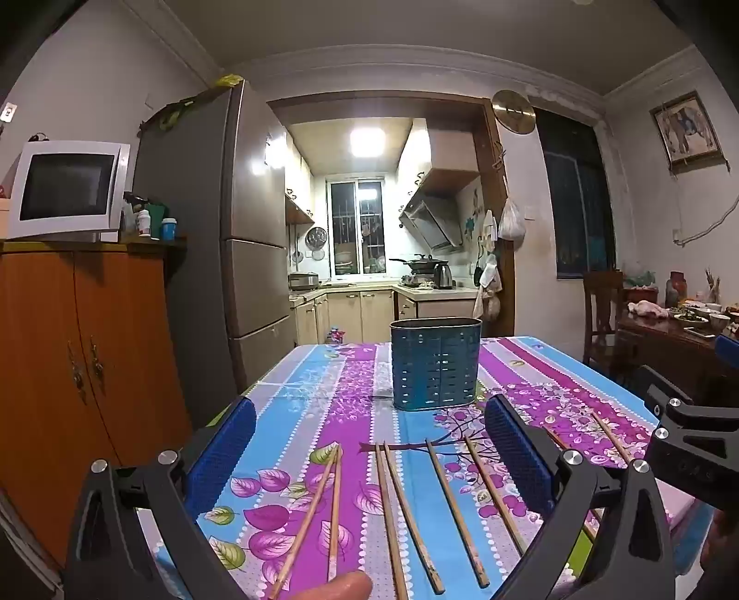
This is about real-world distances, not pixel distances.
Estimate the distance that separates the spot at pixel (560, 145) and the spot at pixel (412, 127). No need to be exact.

The real-world distance between the spot at pixel (560, 145) and the spot at pixel (412, 127) is approximately 134 cm.

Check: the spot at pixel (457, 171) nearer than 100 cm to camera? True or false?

False

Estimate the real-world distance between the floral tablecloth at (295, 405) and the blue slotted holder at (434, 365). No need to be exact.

As the crow flies, the floral tablecloth at (295, 405) to the blue slotted holder at (434, 365) is 26 cm.

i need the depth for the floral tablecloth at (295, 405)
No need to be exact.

The range from the camera to the floral tablecloth at (295, 405) is 49 cm.

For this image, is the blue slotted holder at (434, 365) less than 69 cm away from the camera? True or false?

True

